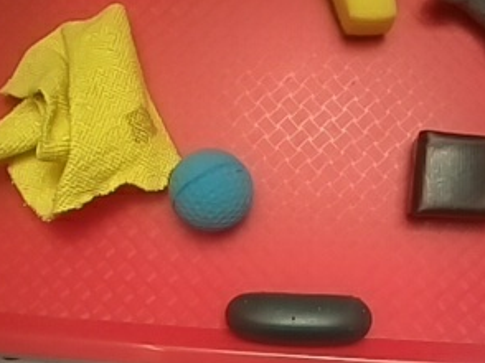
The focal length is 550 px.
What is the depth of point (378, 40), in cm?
29.2
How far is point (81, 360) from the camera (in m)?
0.28
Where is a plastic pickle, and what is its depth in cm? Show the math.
Location: (301, 319)
Edge pixels: (226, 316), (369, 321)
Size in pixels = √((369 − 226)² + (321 − 316)²) = 143 px
Actual size ≈ 7.0 cm
Distance = focal length × actual size ÷ size in pixels = 550 × 7.0 ÷ 143 = 26.9 cm
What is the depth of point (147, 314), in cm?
28.5
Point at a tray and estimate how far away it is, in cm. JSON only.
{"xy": [310, 93], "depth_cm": 29.1}
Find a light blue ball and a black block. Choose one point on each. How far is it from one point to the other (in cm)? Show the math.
Light blue ball: pixel (211, 192), depth ≈ 25.4 cm
Black block: pixel (462, 174), depth ≈ 26.6 cm
Difference in the image plane ≈ 12.2 cm
Depth difference = 26.6 − 25.4 = 1.2 cm
Distance = √(difference in the image plane² + depth difference²) = √(12.2² + 1.2²) = 12.3 cm
